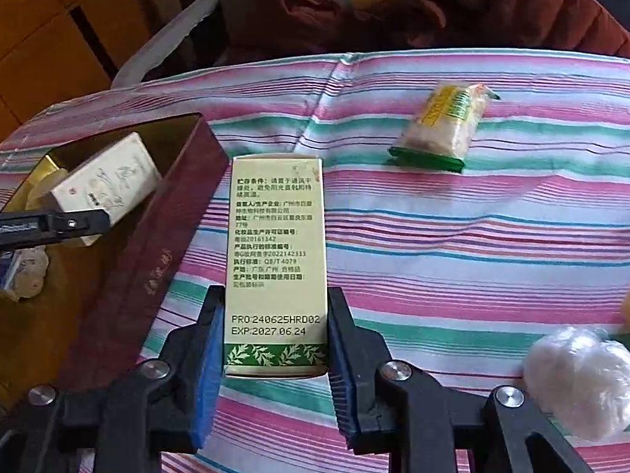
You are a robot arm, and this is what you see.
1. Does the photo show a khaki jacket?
no
2. depth of the striped tablecloth @ (493, 211)
It's about 21.8 cm away.
3. Does this frame include the pale green printed carton?
yes
4. Find the green-edged snack packet. Give the pixel, then the depth in centimeters.
(443, 126), 25.2 cm
